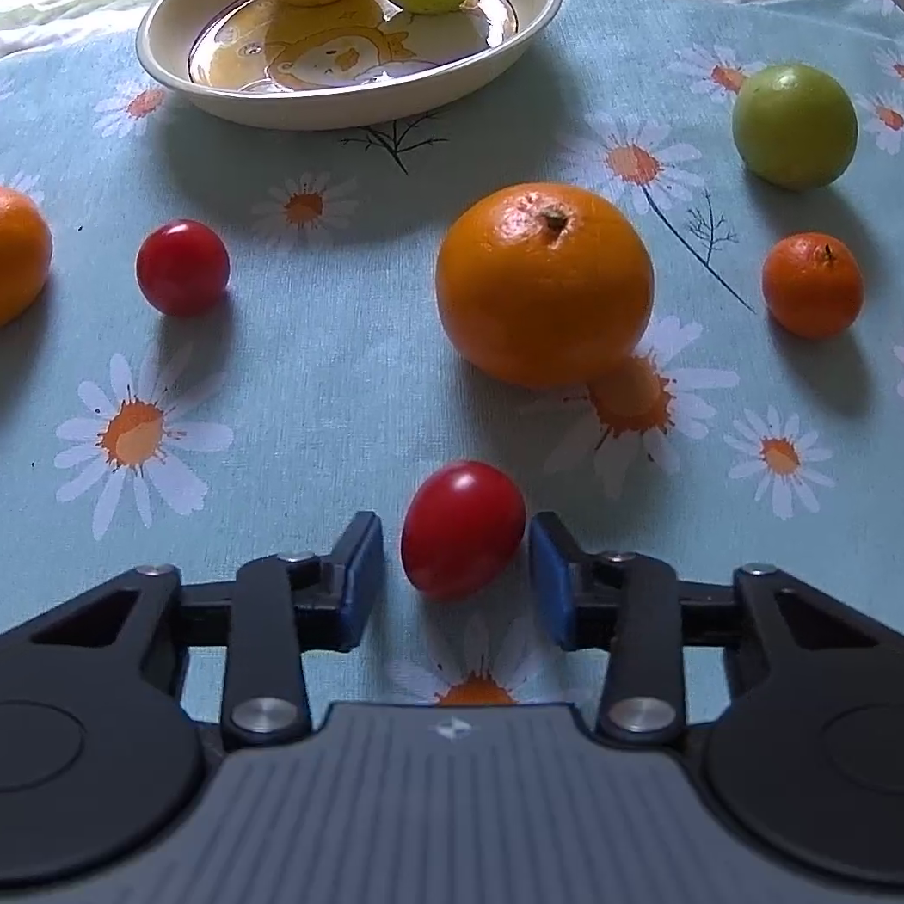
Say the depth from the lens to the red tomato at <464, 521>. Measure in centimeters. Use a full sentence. In this image, the depth of the red tomato at <464, 521> is roughly 12.8 cm.
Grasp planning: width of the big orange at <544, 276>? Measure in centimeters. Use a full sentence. To fit around the big orange at <544, 276>, the fingers should spread 5.8 cm.
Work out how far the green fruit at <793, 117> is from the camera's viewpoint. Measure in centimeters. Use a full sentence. The green fruit at <793, 117> appears at a camera distance of 20.0 cm.
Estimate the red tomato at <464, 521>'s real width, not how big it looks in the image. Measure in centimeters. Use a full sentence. The estimated width of the red tomato at <464, 521> is 3.1 cm.
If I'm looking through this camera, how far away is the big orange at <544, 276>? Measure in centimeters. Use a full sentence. From the viewpoint of this photo, the big orange at <544, 276> is 15.3 cm away.
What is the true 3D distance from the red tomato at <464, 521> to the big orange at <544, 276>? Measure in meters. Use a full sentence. The distance separating the red tomato at <464, 521> and the big orange at <544, 276> is roughly 0.063 m.
